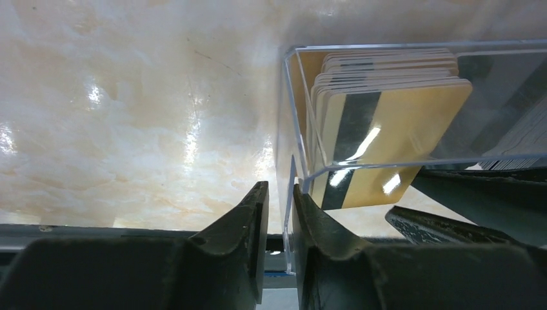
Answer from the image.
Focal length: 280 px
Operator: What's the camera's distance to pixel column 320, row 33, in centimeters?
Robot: 10.9 centimeters from the camera.
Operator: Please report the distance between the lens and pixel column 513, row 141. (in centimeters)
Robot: Depth: 11.2 centimeters.
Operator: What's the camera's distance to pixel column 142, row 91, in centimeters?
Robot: Approximately 12.1 centimeters.
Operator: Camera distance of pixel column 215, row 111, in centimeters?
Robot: 13.4 centimeters, roughly.
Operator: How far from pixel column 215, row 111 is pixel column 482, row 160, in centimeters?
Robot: approx 11.8 centimeters
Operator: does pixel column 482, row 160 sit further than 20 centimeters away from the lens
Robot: no
